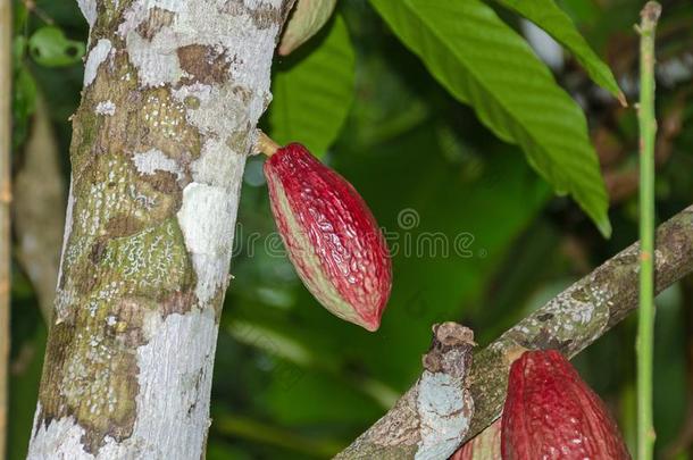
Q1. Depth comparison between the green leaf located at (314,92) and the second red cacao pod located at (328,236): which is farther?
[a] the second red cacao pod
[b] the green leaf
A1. b

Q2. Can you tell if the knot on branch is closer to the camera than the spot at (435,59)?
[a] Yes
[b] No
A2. a

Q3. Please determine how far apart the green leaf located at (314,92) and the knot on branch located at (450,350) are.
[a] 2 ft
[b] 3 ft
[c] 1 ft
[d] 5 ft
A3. a

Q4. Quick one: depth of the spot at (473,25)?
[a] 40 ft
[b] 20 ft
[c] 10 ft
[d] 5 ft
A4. d

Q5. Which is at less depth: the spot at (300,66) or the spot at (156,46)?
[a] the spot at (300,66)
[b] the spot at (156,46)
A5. b

